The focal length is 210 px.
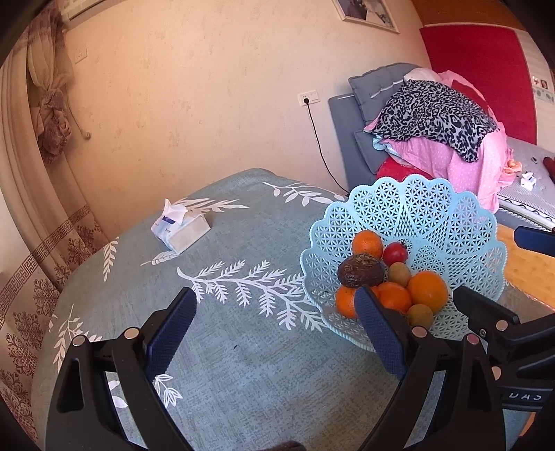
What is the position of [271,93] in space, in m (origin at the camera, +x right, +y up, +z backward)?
(-0.023, 0.862, -1.167)

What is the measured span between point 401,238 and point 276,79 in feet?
4.42

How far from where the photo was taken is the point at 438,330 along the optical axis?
0.13m

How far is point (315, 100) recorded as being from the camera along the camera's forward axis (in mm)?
1311

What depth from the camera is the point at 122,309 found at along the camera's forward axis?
296 mm

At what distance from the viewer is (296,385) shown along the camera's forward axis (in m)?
0.15

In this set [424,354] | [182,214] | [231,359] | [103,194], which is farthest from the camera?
[103,194]

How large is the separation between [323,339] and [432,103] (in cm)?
143.8

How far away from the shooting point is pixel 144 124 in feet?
2.95

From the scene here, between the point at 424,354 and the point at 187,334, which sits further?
the point at 187,334

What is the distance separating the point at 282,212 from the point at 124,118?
3.593ft

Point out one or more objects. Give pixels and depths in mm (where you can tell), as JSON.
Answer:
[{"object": "curtain", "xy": [45, 103]}, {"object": "tissue pack", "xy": [180, 229], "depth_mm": 383}, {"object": "red fruit", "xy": [395, 252], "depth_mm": 203}, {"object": "dark wrinkled fruit", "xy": [360, 270], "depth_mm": 158}, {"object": "pale blue lattice fruit basket", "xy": [450, 215], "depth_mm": 190}]

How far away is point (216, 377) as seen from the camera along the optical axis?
0.17 meters

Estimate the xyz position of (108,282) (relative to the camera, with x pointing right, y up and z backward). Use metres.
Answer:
(-0.393, -0.125, -0.377)

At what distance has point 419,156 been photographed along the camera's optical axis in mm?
1008

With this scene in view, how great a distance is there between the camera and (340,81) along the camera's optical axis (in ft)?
4.39

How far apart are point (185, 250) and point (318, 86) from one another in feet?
4.85

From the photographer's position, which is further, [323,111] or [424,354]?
[323,111]
